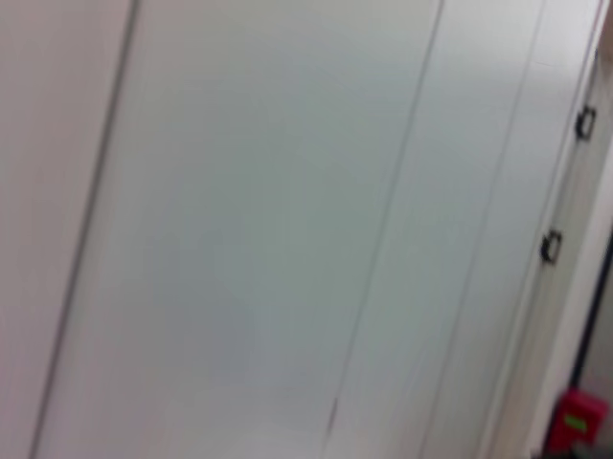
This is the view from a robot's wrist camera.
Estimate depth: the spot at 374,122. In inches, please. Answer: 19.8 inches
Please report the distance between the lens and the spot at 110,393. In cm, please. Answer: 37.2 centimetres
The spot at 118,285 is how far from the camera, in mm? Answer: 360 millimetres
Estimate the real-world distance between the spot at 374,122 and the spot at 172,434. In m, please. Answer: 0.297 metres
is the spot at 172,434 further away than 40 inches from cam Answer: no
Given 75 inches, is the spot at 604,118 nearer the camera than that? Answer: yes
